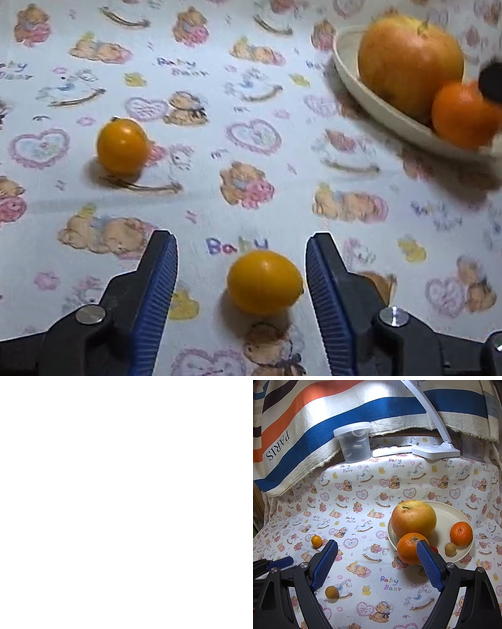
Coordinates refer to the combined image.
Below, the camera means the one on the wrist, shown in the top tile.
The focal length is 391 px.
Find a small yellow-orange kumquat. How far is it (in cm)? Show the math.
Pixel: (263, 280)
Edges: (237, 309), (288, 258)
Size in the image = √((288 − 237)² + (309 − 258)²) = 72 px
Actual size ≈ 2.9 cm
Distance from the camera = focal length × actual size / size in the image = 391 × 2.9 / 72 = 15.7 cm
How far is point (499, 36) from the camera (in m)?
0.417
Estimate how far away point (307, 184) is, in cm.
22.5
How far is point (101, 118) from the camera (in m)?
0.233
